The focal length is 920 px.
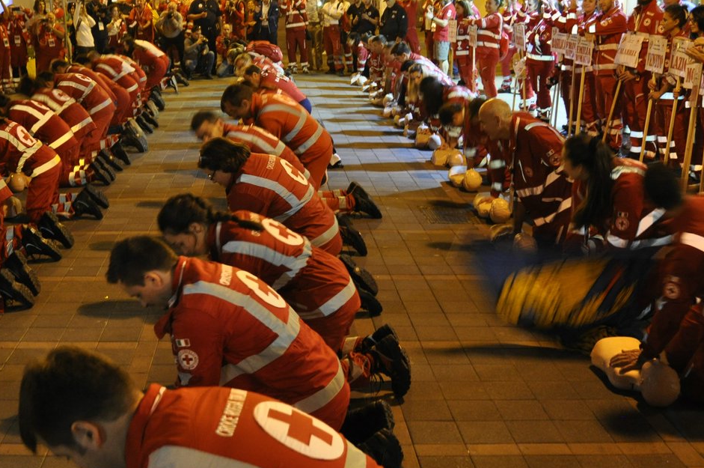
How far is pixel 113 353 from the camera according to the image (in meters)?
5.87

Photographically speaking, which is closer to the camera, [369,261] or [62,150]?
[369,261]

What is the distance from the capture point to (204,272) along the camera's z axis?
3614 millimetres

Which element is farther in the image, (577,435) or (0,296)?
(0,296)

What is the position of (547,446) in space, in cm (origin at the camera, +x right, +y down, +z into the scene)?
(98, 107, 480)

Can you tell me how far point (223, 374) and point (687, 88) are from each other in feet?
25.8

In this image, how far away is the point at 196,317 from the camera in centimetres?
358

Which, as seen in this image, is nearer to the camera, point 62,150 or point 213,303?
point 213,303

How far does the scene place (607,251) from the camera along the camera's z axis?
20.8ft

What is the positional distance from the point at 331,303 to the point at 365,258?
9.52 feet

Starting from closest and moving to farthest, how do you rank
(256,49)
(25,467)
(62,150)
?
(25,467) → (62,150) → (256,49)

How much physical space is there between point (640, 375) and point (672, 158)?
5708 mm

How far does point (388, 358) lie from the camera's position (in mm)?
5254

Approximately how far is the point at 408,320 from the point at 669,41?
5314 millimetres

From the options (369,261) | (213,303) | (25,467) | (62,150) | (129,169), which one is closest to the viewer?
(213,303)

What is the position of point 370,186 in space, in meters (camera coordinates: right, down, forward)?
(0.21, -0.55, 10.75)

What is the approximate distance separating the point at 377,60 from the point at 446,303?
12.1 meters

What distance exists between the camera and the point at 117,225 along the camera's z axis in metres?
9.10

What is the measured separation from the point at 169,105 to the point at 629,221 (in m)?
12.8

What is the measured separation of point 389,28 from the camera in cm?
1926

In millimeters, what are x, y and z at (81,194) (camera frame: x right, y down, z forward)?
(-2780, -409, 9320)

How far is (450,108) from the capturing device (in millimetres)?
9441

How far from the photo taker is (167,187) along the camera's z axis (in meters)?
10.8
